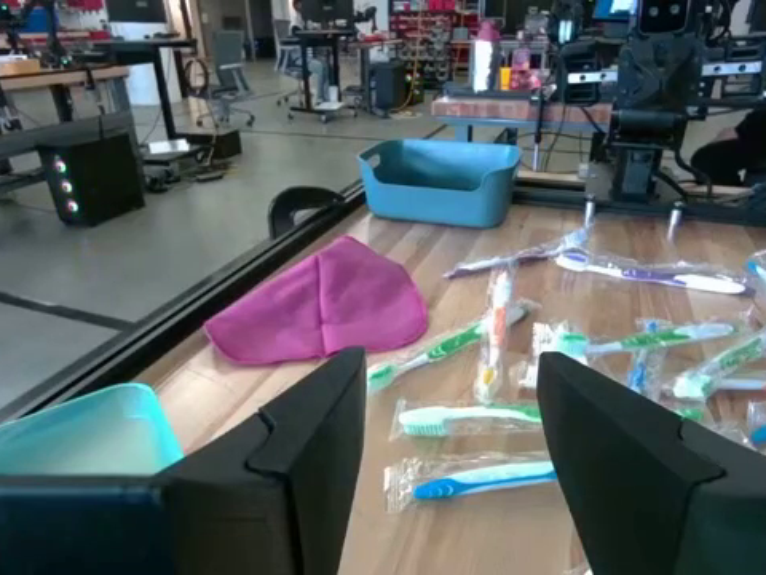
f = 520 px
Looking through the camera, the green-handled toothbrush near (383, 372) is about 38.3 cm away.
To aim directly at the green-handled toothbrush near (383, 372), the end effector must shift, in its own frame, down.
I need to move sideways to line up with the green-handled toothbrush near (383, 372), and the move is 2.8 cm left.
